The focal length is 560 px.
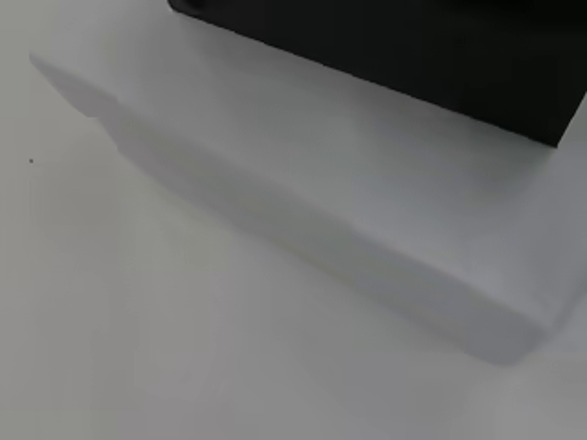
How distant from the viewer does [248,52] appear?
0.895 feet

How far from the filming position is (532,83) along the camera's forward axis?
0.687 ft

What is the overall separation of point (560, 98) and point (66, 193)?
313 mm

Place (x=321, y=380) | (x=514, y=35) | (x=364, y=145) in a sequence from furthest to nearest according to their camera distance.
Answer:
(x=321, y=380)
(x=364, y=145)
(x=514, y=35)

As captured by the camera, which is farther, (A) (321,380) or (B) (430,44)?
(A) (321,380)

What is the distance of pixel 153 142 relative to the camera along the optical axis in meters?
0.308

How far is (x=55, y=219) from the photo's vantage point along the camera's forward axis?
0.381 m

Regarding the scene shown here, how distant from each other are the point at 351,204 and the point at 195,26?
0.412 feet

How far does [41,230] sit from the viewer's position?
1.245 ft

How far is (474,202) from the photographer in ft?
0.753

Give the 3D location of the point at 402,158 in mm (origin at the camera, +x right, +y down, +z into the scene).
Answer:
(46, -27, 241)

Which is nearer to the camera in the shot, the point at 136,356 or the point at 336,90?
the point at 336,90

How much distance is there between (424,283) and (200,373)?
14.8cm

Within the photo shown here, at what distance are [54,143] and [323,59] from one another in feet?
0.777

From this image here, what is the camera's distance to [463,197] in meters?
0.231

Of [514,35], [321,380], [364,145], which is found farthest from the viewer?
[321,380]

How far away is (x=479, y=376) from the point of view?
304 millimetres

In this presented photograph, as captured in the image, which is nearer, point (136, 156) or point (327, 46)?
point (327, 46)

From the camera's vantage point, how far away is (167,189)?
376 millimetres

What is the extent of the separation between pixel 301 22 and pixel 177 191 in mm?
169

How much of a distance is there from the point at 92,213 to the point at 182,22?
15.6 cm

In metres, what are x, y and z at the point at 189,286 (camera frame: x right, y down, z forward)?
(-0.066, 0.042, 0.348)

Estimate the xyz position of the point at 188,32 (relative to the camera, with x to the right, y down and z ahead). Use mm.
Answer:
(-55, -95, 283)
